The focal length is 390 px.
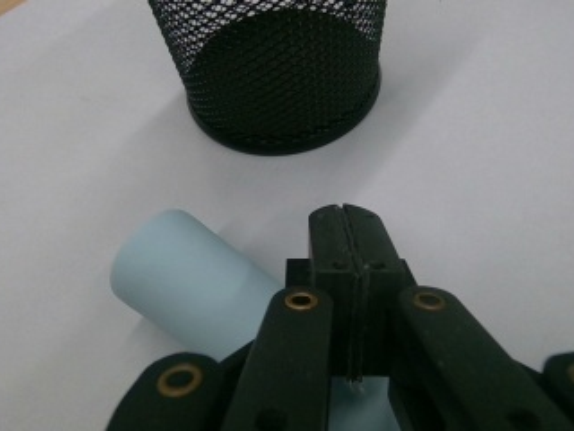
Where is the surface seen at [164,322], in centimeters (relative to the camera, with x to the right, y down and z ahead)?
(-3.3, 2.9, 10.7)

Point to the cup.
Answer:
(278, 72)

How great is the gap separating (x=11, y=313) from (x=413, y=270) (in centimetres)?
13.1

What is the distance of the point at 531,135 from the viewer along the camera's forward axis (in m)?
0.142

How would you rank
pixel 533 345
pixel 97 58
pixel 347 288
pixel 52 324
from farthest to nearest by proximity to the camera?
pixel 97 58
pixel 52 324
pixel 533 345
pixel 347 288

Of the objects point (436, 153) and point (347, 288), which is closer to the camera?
point (347, 288)

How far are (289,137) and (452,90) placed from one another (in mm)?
72

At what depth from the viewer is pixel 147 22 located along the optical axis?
0.675 ft

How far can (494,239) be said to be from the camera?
0.123 meters

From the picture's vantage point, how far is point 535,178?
0.132m

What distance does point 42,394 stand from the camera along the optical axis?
0.381 feet

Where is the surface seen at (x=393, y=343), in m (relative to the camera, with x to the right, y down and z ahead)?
(0.021, 0.025, 0.074)

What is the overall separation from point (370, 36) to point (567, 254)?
0.312 ft

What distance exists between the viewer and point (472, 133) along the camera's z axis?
0.477ft

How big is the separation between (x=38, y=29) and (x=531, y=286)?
10.24 inches

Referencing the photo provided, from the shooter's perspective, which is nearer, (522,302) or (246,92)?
(522,302)

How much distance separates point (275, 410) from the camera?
46 millimetres

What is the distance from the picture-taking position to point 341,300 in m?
0.074
